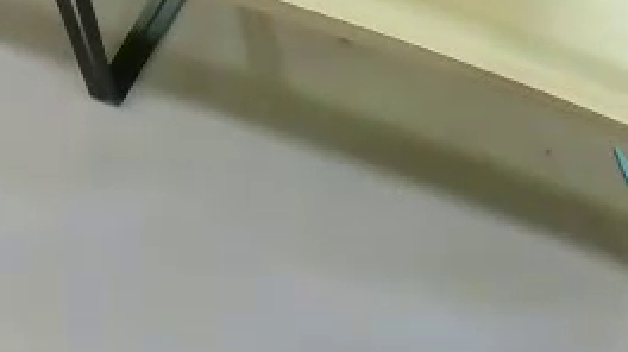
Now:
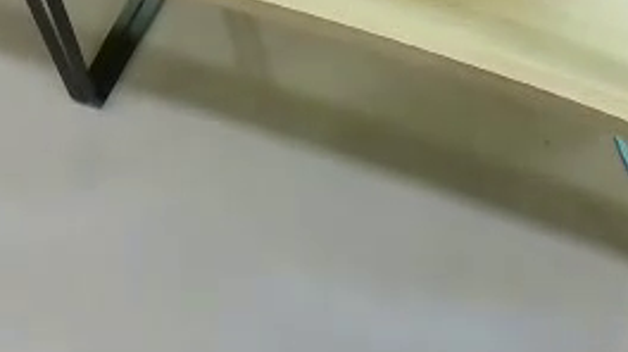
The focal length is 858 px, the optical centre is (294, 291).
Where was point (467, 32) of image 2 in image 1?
[480, 38]
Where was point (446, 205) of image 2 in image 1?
[451, 209]
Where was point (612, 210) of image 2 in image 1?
[610, 217]
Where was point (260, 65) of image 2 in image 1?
[274, 70]
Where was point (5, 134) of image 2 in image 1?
[24, 128]
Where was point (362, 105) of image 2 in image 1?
[372, 111]
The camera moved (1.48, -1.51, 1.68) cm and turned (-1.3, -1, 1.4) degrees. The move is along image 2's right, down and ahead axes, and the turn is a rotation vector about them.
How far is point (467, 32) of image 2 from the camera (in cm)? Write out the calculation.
Match in image 1: (480, 38)
Lens distortion: too large to triangulate
Depth by eye ~ 38.5 cm
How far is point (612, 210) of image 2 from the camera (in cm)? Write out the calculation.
Match in image 1: (610, 217)
Lens distortion: too large to triangulate
Depth by eye ~ 53.1 cm
